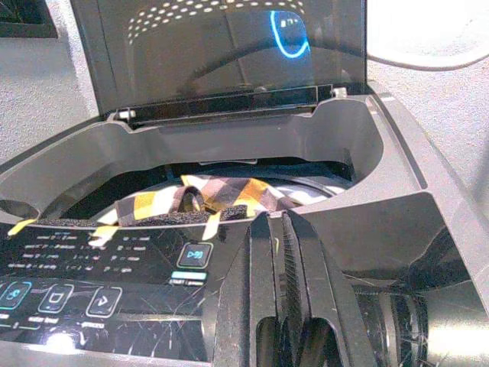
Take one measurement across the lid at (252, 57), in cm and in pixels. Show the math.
Physical size ≈ 41.7 cm
Endpoints: (86, 57), (365, 57)
Size in the image = 365 − 86 = 279 px
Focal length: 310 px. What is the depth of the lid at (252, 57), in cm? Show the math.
Depth = focal length × physical size ÷ size in the image = 310 × 41.7 ÷ 279 = 46.3 cm
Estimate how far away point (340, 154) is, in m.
0.40
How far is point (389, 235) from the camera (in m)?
0.17
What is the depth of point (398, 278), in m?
0.14
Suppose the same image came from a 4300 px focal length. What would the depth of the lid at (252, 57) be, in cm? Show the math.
Depth = focal length × physical size ÷ size in the image = 4300 × 41.7 ÷ 279 = 642.7 cm
